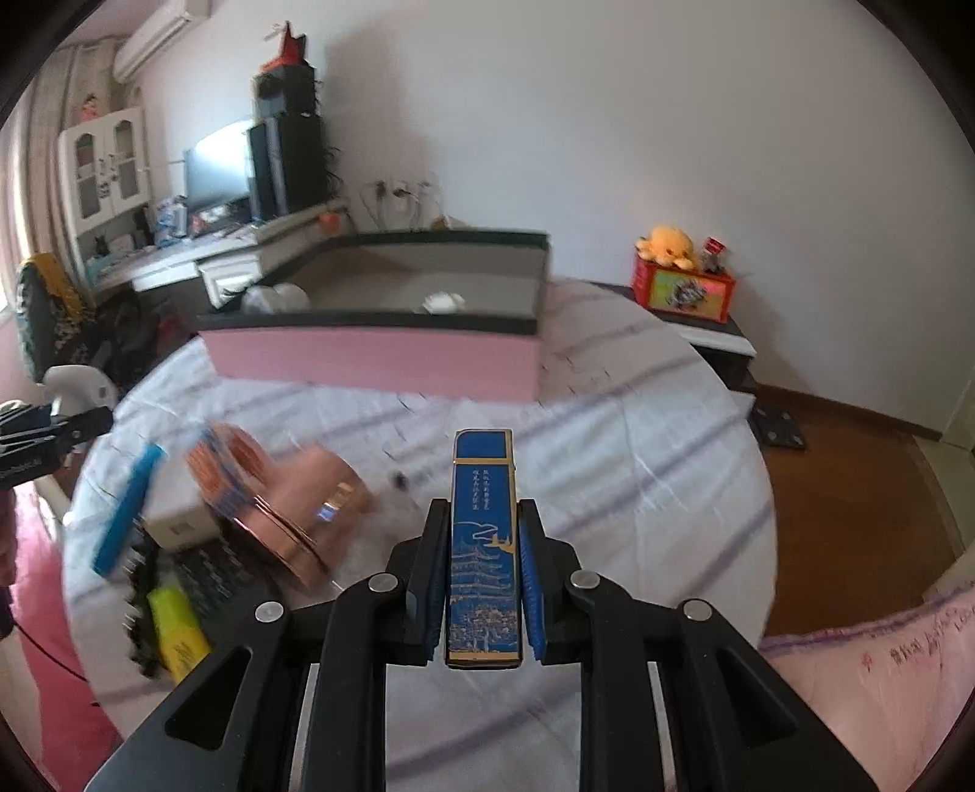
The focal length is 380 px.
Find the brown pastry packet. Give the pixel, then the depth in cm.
no brown pastry packet visible
Locate the open pink box with one point.
<378, 360>
Point to the copper-coloured round tin, then give the depth in cm.
<292, 512>, 13.0 cm
At which pixel can you see the red box, and how far away, in cm?
<682, 289>, 99.2 cm
